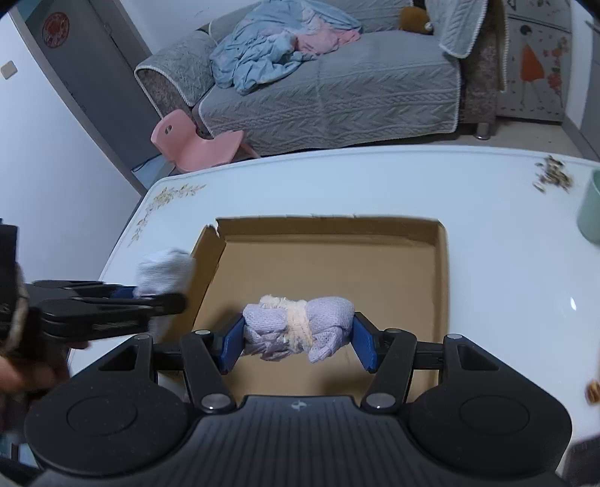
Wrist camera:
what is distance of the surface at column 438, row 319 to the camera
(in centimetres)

Somewhere near 22.4 centimetres.

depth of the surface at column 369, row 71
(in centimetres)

The surface at column 369, row 71 sits about 81.9 centimetres away.

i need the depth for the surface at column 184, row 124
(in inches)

42.4 inches or so.

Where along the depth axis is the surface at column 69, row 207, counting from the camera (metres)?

Close to 1.007 metres.

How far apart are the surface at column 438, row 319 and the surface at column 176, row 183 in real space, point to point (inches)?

They're about 22.2 inches apart.

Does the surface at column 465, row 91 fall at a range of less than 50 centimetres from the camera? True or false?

false

